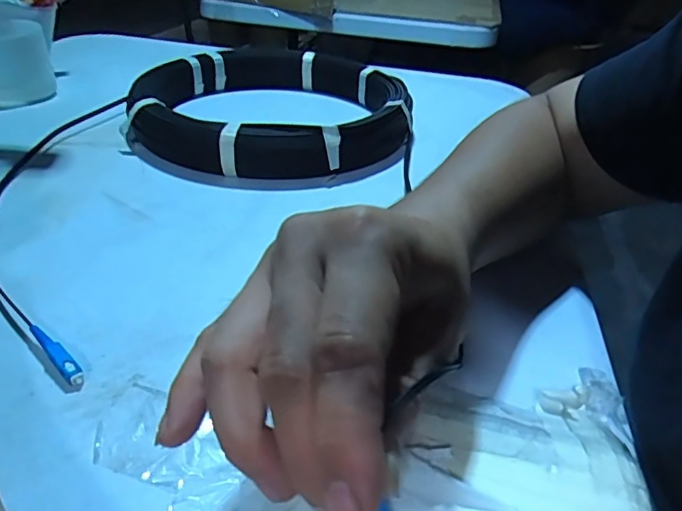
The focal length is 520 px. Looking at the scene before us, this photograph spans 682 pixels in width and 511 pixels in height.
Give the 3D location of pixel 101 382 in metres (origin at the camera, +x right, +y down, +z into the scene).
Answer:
(-0.125, 0.066, 0.269)

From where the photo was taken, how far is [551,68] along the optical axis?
182.4 cm

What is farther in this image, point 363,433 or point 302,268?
point 302,268

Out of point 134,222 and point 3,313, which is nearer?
point 3,313

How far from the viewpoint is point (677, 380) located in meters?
0.221

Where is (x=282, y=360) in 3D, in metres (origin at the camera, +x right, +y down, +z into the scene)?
(-0.018, 0.032, 0.158)

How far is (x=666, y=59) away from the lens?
28.3 centimetres

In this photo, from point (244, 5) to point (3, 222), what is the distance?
899 mm

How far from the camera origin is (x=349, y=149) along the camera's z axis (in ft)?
1.564

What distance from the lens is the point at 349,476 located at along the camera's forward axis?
0.450 feet

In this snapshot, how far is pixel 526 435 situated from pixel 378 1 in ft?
5.022

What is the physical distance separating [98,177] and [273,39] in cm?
91.1

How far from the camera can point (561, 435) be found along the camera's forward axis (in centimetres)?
22.6

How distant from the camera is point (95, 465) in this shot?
0.752 ft

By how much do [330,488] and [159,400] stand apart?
0.151 m

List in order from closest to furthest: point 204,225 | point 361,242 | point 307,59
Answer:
point 361,242 → point 204,225 → point 307,59

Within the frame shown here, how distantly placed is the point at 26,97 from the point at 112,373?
43.6cm

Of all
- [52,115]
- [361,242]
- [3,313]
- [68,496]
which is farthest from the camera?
[52,115]

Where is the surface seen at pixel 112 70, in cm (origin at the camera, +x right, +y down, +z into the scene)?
(-33.0, -26.7, 74.6)

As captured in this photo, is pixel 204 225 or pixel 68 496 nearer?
pixel 68 496

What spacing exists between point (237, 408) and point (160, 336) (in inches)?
6.05

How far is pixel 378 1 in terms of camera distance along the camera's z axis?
1.514 meters

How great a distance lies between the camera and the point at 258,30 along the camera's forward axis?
1192mm
